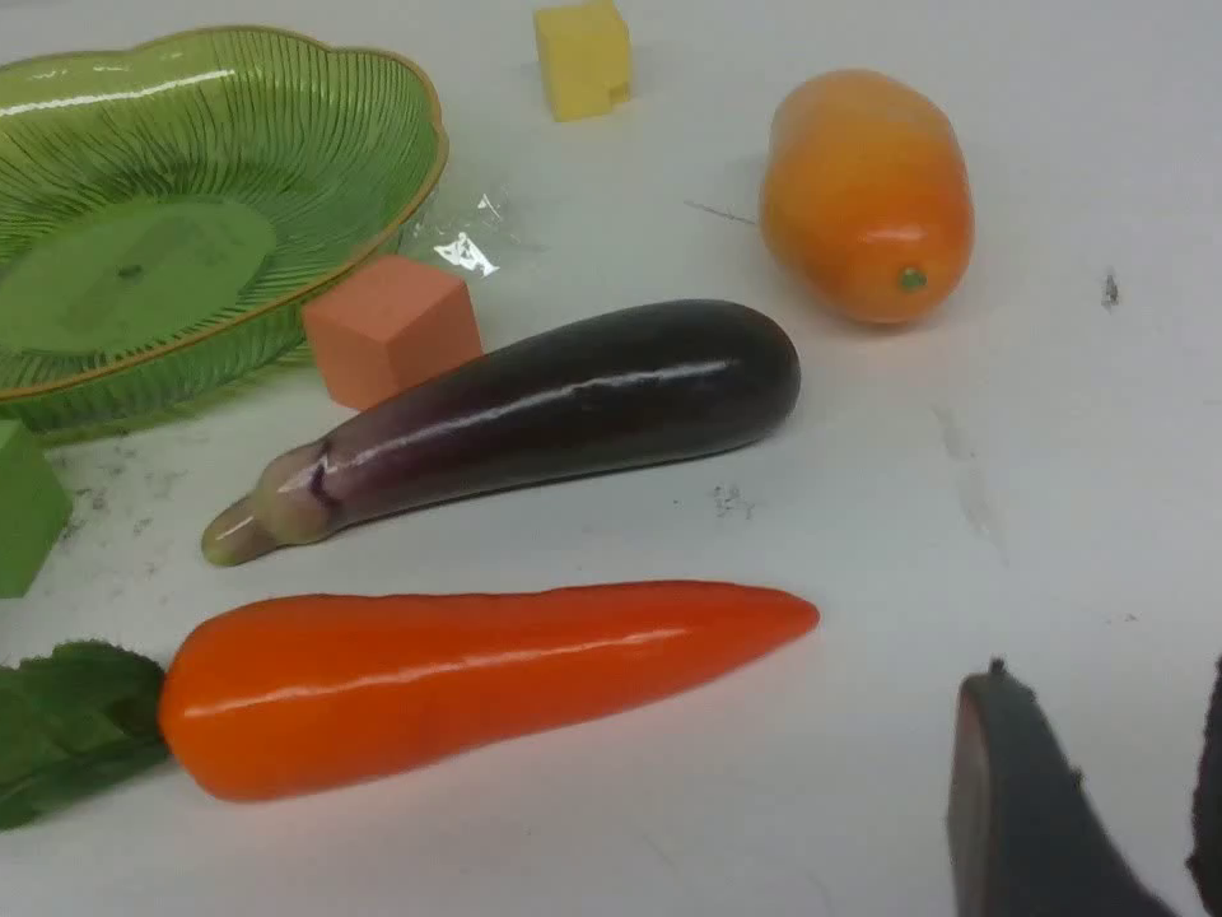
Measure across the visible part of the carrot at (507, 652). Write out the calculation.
Actual size ≈ 14.5 cm
Edge pixels: (159, 722), (792, 595)
Apparent size = √((792 − 159)² + (722 − 595)²) = 646 px
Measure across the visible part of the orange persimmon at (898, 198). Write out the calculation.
Actual size ≈ 6.6 cm
Edge pixels: (761, 188), (972, 204)
Apparent size = √((972 − 761)² + (204 − 188)²) = 212 px
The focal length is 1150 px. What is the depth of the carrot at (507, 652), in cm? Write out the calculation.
Distance from the camera = focal length × actual size / apparent size = 1150 × 14.5 / 646 = 25.8 cm
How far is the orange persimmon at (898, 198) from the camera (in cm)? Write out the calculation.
Distance from the camera = focal length × actual size / apparent size = 1150 × 6.6 / 212 = 35.8 cm
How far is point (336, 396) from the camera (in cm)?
36.4
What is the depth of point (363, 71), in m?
0.46
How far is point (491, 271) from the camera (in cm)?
41.7
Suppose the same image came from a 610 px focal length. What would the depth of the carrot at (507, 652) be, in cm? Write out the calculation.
Distance from the camera = focal length × actual size / apparent size = 610 × 14.5 / 646 = 13.7 cm
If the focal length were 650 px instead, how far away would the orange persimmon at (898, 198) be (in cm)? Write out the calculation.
Distance from the camera = focal length × actual size / apparent size = 650 × 6.6 / 212 = 20.2 cm
